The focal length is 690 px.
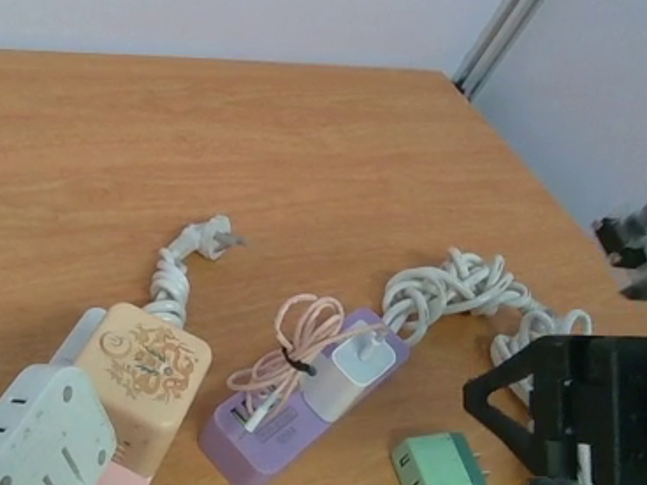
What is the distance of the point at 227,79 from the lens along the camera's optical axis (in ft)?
2.213

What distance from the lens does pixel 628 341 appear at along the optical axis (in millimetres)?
305

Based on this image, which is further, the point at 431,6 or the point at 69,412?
the point at 431,6

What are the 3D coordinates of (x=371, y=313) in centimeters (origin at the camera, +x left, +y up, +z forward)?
(-3.3, -5.0, 48.6)

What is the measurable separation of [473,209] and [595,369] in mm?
402

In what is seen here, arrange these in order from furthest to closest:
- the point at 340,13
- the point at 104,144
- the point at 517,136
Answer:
the point at 517,136 → the point at 340,13 → the point at 104,144

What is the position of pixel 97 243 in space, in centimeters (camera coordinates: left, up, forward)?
(15.7, 0.0, 46.4)

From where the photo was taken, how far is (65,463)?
0.233 meters

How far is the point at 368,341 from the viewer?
1.330 ft

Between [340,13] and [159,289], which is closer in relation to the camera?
[159,289]

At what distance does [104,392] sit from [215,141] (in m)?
0.342

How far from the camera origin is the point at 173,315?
0.410 metres

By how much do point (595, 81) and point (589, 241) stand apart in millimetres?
184

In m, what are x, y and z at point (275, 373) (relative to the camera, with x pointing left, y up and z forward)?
(0.026, -0.069, 0.361)

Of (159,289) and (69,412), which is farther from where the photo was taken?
(159,289)

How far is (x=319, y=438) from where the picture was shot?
40.8 centimetres

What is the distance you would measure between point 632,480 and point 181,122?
443mm

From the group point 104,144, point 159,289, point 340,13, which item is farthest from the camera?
point 340,13

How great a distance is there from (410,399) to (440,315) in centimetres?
7.3

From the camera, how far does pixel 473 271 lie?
56.4 cm

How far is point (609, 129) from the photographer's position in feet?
2.591

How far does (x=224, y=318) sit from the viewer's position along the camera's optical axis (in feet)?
1.530

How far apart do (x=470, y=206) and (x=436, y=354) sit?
21.2 centimetres
